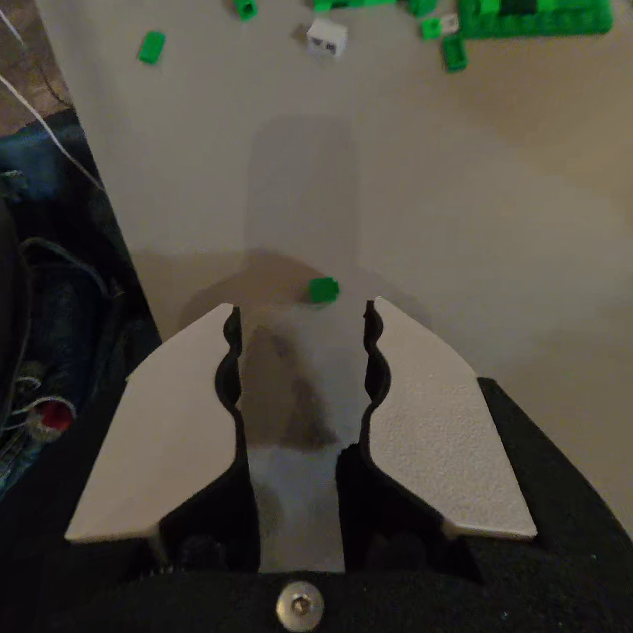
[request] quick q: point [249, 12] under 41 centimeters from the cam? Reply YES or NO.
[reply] YES.
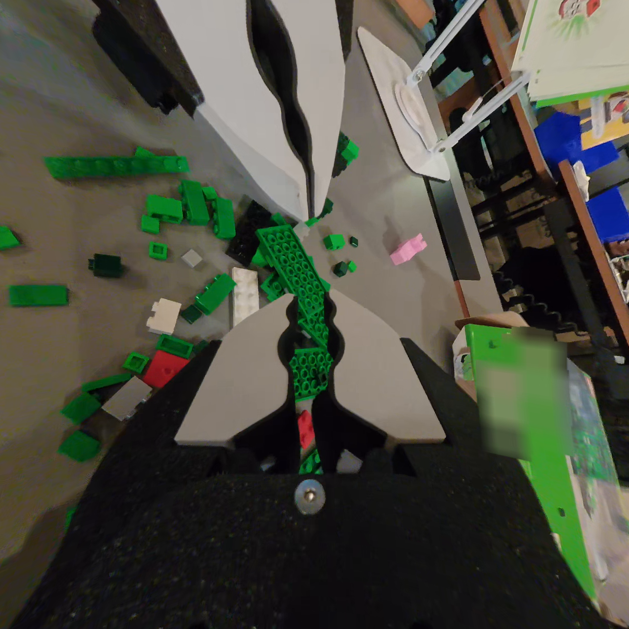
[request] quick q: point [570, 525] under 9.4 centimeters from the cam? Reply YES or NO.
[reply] NO.
